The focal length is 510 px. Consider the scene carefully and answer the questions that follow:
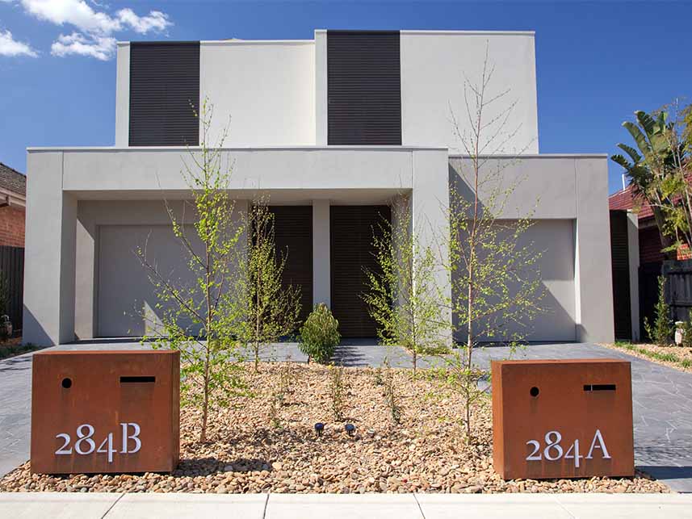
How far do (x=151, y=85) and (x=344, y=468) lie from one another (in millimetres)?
15818

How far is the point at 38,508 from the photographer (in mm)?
4030

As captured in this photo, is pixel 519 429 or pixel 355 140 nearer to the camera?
pixel 519 429

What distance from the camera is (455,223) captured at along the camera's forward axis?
6912 millimetres

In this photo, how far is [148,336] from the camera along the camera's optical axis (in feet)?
16.8

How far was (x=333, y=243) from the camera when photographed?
14.8 meters

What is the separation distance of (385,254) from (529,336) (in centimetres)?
451

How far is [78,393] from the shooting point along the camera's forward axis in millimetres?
4586

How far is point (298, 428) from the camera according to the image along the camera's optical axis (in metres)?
6.05

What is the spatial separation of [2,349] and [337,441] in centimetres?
996

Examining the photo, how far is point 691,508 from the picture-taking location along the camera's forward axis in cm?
423

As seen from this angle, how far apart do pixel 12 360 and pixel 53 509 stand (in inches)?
333

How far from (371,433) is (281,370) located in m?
3.79

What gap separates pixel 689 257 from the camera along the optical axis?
56.9ft

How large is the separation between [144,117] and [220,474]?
49.2 ft

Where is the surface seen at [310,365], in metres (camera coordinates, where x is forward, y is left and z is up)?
(10.05, 0.70, -2.08)

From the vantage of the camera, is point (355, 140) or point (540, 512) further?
point (355, 140)

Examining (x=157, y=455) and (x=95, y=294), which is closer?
(x=157, y=455)

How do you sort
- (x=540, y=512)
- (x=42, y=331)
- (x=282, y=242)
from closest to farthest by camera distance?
(x=540, y=512)
(x=42, y=331)
(x=282, y=242)

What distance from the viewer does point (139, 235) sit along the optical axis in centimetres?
1418

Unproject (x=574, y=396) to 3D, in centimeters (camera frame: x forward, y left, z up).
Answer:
(473, -209, -126)

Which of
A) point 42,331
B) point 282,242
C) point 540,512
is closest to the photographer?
point 540,512

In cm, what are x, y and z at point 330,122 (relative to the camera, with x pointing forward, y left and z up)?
(1640, 50, 441)
